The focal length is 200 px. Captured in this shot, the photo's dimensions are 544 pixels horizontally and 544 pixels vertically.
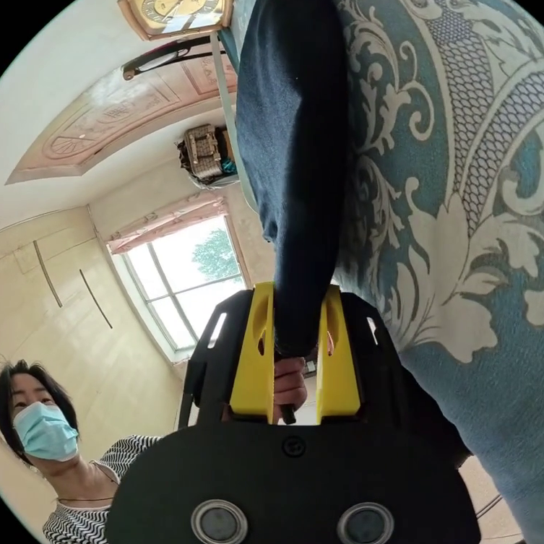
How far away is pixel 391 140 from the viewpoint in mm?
88

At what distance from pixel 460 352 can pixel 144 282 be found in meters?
4.371

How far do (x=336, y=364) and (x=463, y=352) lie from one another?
6.2 cm

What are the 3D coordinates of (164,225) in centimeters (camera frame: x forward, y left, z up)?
(291.0, 167.4, 73.1)

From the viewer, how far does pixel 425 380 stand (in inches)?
3.46

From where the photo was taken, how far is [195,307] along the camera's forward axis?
380.6 centimetres

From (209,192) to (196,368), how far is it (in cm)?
309.1

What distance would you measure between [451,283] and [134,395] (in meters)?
4.131

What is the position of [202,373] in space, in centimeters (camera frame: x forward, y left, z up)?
(7.1, 2.8, -3.8)

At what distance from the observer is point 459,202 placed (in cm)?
5.7

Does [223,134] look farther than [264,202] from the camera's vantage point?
Yes

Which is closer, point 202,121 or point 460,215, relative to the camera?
point 460,215

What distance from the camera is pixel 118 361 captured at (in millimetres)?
2644

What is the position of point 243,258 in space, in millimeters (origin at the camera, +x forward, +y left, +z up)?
(3268, 456, 222)

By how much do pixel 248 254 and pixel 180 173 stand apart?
1607mm

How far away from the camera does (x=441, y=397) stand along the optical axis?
0.073m

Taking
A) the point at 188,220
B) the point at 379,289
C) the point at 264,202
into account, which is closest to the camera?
the point at 379,289

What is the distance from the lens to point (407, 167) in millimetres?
83

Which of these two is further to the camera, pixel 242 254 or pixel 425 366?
pixel 242 254

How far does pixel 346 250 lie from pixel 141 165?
3090 millimetres

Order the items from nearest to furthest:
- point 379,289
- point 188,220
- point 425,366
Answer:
point 425,366, point 379,289, point 188,220

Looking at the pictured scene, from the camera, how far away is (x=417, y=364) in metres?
0.094

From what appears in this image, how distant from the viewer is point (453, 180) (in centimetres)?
5.7
